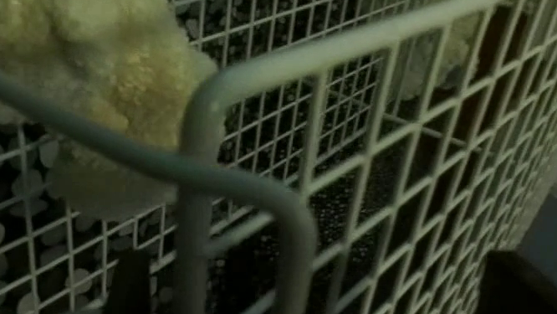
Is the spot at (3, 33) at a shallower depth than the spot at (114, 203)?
yes
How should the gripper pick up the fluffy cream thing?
gently, with a loose grip
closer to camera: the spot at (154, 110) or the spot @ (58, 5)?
the spot @ (58, 5)
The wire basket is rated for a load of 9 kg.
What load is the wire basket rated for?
9 kg
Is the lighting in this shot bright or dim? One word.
dim
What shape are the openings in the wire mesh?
The openings are roughly rectangular, formed by crossing wires.
